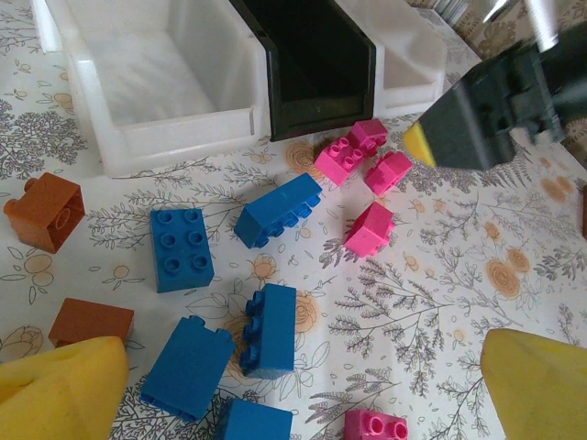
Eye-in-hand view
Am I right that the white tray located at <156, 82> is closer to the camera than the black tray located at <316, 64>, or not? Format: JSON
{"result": true}
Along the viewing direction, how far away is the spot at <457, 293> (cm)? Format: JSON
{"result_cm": 30.9}
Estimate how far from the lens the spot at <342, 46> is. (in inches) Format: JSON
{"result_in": 13.3}
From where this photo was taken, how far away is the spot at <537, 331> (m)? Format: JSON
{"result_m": 0.321}
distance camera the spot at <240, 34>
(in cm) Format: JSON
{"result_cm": 25.5}
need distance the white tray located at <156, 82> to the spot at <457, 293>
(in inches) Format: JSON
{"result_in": 12.4}
